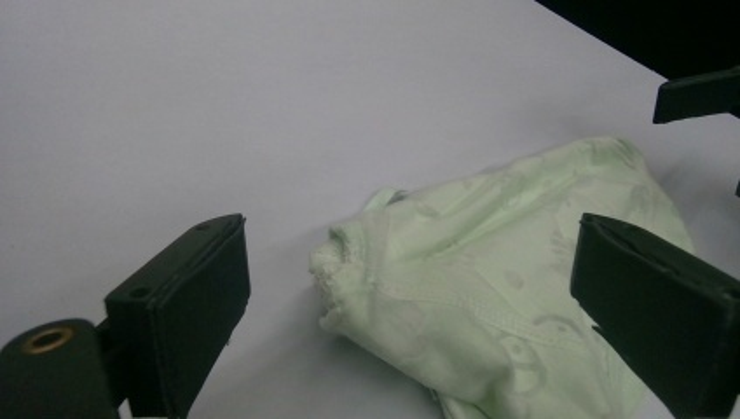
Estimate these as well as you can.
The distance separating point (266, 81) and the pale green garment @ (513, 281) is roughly 0.183 m.
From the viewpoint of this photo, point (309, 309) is 0.144 m away.
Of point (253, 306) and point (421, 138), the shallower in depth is point (253, 306).
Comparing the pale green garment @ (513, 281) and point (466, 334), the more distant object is the pale green garment @ (513, 281).
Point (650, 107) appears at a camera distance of 0.357 m.
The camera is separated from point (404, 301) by 0.129 m.
